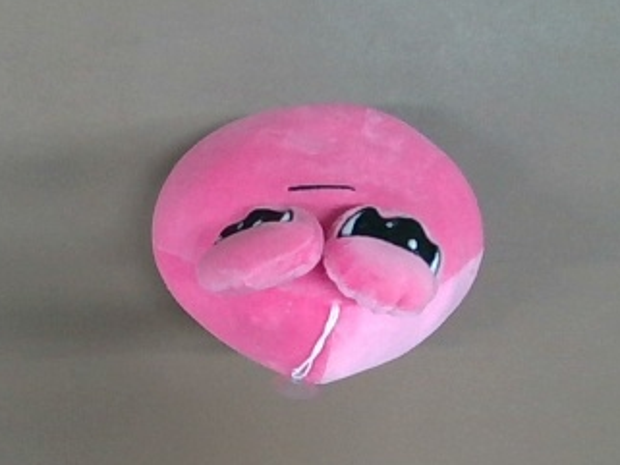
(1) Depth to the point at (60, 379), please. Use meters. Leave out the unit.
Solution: 0.54
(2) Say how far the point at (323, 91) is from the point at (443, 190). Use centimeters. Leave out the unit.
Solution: 12
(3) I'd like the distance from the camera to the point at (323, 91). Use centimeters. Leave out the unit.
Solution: 50
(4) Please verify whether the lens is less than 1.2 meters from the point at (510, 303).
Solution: Yes
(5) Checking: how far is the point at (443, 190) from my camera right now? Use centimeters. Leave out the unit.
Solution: 43
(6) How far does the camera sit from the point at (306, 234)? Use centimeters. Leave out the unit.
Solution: 33
